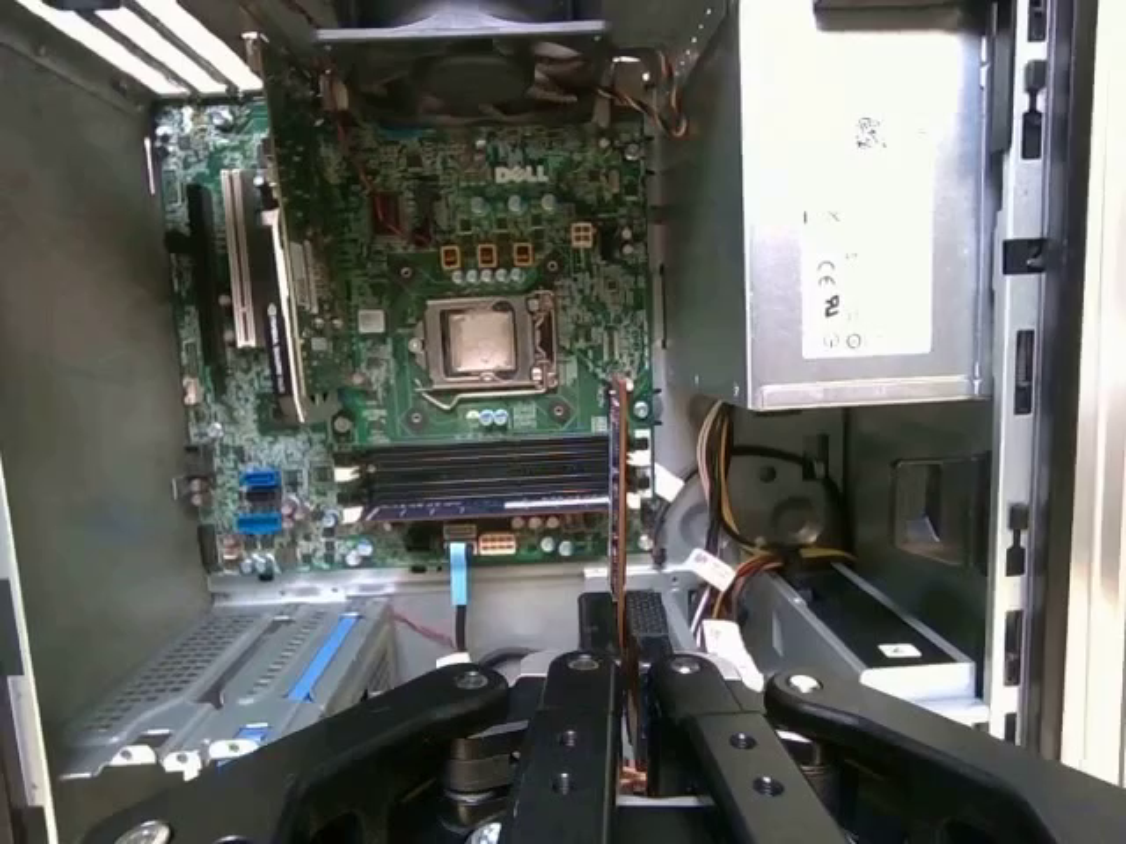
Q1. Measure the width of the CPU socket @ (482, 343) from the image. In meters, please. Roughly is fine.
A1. 0.05 m

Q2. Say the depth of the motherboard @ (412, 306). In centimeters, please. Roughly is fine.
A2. 36 cm

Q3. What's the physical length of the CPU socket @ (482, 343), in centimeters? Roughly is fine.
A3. 7 cm

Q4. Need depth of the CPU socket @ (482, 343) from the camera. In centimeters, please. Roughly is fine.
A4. 36 cm

